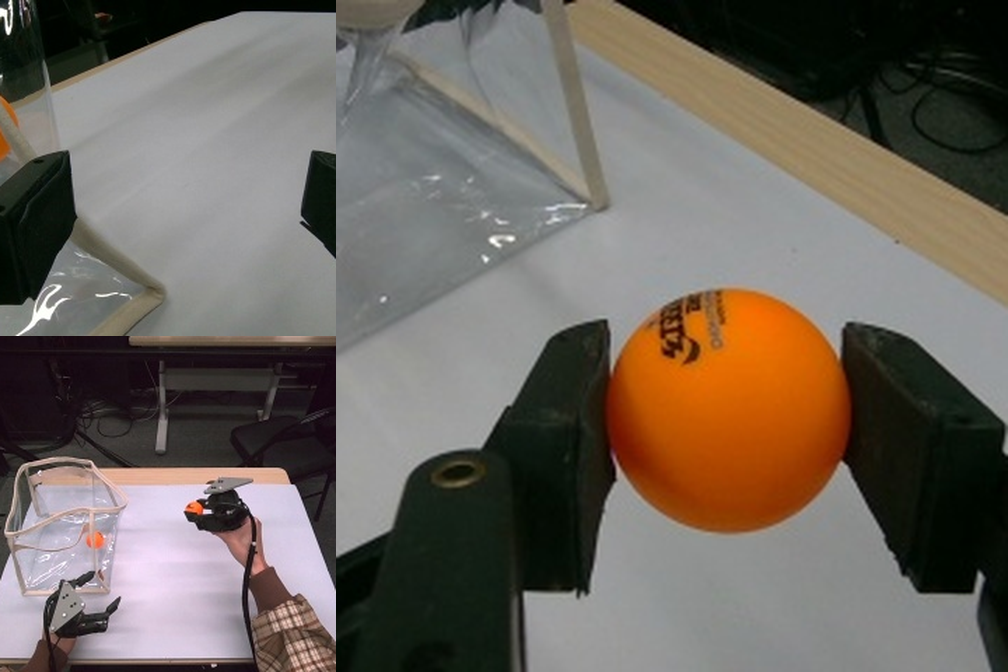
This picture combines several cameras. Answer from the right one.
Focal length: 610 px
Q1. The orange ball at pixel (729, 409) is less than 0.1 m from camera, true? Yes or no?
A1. Yes.

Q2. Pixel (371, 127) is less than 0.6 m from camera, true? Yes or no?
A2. Yes.

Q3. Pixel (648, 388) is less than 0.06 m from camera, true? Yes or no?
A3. No.

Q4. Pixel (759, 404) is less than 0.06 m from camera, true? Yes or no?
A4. No.

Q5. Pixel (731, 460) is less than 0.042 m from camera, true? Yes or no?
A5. No.

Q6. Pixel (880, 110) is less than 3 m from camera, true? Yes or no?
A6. Yes.

